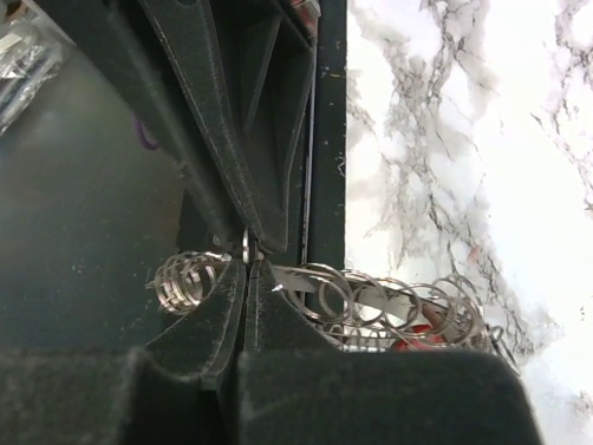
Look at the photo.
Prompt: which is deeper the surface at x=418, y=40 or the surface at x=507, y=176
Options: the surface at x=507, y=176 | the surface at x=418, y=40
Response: the surface at x=418, y=40

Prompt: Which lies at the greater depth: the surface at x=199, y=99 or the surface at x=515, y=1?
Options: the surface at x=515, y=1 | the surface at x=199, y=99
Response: the surface at x=515, y=1

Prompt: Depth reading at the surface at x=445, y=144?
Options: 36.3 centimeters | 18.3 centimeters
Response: 36.3 centimeters

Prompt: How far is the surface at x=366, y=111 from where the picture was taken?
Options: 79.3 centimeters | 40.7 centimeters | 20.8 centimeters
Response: 40.7 centimeters

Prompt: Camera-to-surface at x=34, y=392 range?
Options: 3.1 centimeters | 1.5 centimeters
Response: 3.1 centimeters

